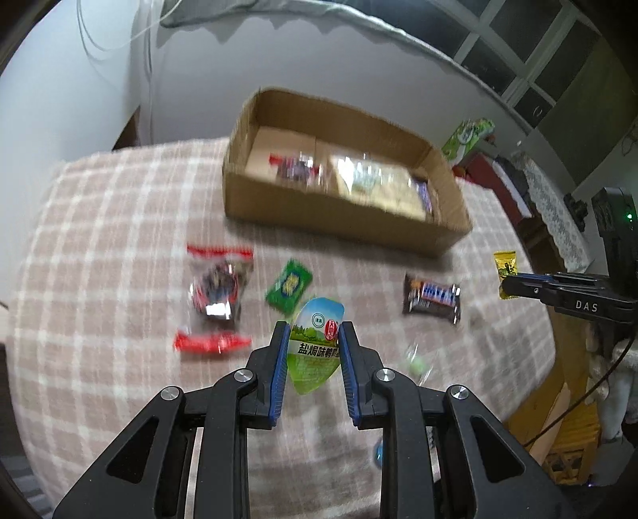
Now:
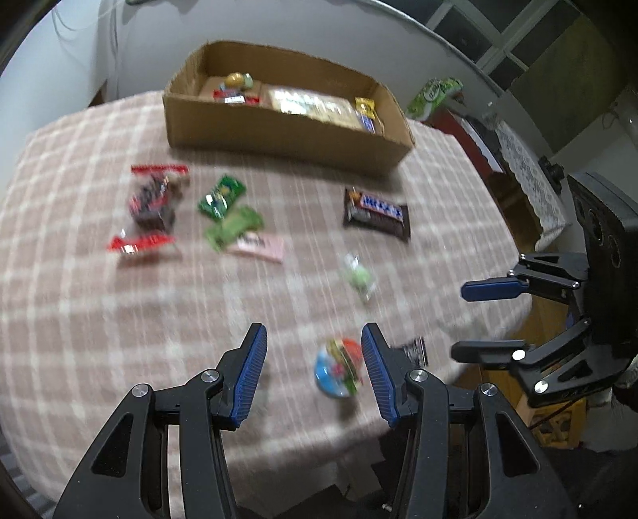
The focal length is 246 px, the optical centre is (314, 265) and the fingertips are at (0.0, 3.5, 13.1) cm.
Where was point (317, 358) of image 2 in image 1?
[377, 441]
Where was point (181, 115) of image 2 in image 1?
[243, 193]
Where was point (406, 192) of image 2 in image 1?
[456, 268]
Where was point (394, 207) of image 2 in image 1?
[449, 291]
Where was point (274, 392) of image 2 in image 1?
[338, 470]
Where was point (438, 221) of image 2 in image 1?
[481, 294]
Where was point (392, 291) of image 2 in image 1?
[441, 374]
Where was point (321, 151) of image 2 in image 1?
[385, 236]
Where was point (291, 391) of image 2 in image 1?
[352, 468]
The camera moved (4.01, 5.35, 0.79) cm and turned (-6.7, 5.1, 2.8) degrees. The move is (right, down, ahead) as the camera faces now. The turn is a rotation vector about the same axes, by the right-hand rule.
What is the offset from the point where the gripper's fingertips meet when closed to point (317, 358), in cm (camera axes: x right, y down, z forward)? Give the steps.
Same point in image 1: (377, 441)
Lens distortion: too large to triangulate
Depth ~ 15.7 cm
Right of the camera ~ 0.2 cm
Down from the camera ~ 6.2 cm
Offset = (right, down, depth) - fingertips = (0.2, 6.2, 15.7) - (0.0, 3.5, 13.1) = (0.2, 2.7, 2.6) cm
Is that point where the fingertips would close? no
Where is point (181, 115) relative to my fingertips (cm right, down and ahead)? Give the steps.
Same point in image 1: (243, 193)
Lens distortion: too large to triangulate
Depth ~ 15.7 cm
Right of the camera ~ -11.3 cm
Down from the camera ~ -12.7 cm
Offset = (right, down, depth) - fingertips = (-11.3, -12.7, 15.7) - (0.0, 3.5, 13.1) = (-11.3, -16.2, 2.6) cm
Is that point where the fingertips would close? no
